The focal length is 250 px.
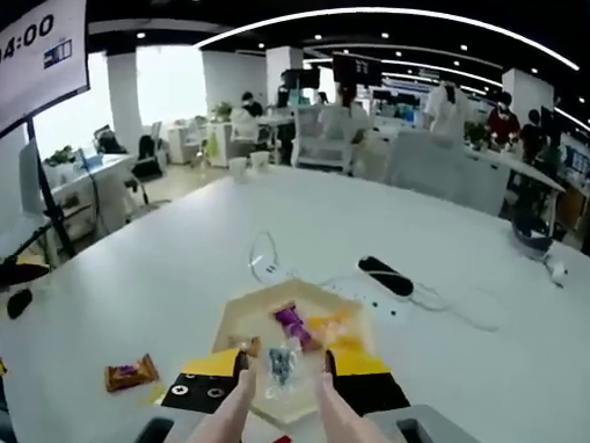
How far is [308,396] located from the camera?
0.23 m

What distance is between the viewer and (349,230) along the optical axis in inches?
22.60

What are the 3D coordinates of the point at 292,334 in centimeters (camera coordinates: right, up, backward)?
(-0.2, -14.8, -29.8)

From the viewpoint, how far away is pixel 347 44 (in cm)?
471.8

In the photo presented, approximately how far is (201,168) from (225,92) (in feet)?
8.55

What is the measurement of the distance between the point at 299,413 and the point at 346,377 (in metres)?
0.18

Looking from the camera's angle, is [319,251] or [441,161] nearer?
[319,251]

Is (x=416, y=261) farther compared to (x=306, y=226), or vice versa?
(x=306, y=226)

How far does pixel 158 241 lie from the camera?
0.54 metres

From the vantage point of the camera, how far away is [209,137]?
3807 millimetres

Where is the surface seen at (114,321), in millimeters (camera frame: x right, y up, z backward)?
(-309, -167, -309)

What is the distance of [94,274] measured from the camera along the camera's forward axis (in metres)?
0.41

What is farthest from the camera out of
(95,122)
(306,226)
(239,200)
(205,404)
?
(95,122)

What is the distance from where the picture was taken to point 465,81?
4.27 meters

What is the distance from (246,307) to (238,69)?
21.695 feet

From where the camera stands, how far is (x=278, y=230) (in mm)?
576

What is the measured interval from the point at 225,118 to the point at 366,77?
7.949 feet

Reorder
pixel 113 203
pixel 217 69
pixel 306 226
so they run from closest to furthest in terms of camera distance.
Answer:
pixel 306 226 → pixel 113 203 → pixel 217 69

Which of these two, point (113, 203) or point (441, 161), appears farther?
point (113, 203)

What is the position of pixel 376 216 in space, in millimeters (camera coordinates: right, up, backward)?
(220, 16, -643)

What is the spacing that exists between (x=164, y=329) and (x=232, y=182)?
2.184 ft

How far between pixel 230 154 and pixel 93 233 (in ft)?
7.91

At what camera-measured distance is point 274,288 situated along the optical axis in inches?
14.16
